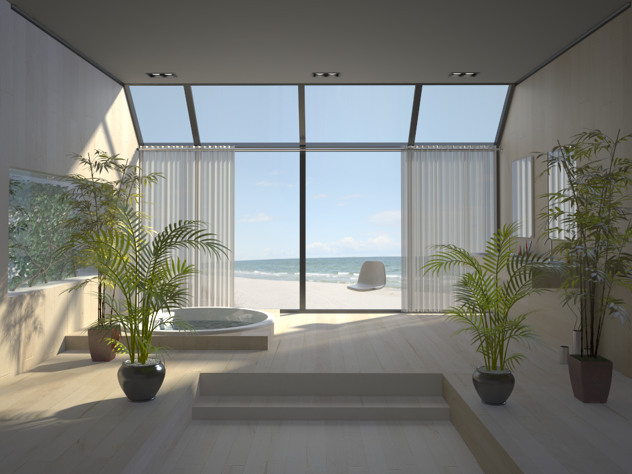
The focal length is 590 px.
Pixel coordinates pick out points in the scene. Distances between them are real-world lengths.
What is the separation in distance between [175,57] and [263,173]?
11870mm

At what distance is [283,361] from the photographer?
16.1ft

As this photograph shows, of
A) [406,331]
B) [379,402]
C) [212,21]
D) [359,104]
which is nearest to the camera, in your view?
[379,402]

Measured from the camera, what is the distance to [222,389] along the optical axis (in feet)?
14.9

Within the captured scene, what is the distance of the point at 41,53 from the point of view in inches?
189

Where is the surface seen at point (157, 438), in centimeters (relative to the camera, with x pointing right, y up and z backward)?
(-89, -112, -337)

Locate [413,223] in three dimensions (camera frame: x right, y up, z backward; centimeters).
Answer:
(122, 17, -743)

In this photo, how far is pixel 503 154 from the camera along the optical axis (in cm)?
728

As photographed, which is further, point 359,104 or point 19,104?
point 359,104

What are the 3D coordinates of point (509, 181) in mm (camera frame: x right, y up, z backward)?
(2317, 670, -7069)

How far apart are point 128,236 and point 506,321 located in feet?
8.15

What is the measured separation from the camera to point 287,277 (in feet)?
58.3

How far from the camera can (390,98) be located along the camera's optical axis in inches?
690

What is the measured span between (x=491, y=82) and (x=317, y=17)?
297cm

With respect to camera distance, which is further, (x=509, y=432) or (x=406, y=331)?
(x=406, y=331)

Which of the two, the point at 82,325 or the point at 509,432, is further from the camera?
the point at 82,325

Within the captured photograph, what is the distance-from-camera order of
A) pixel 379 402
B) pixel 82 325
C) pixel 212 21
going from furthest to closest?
pixel 82 325 → pixel 212 21 → pixel 379 402

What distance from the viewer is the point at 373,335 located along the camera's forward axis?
19.8 ft

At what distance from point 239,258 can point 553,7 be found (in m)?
13.9

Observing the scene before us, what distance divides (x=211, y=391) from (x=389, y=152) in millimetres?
13883

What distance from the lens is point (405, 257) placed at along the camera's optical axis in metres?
7.39

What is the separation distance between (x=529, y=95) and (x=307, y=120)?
11795 mm

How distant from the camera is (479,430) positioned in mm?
3509
